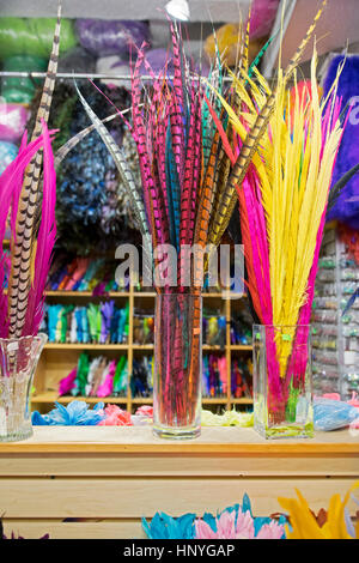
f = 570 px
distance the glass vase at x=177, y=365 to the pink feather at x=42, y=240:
349 millimetres
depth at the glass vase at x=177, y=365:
1063 millimetres
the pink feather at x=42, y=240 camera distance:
1086 millimetres
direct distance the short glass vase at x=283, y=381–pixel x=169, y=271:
302 millimetres
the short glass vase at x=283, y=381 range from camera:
1093 millimetres
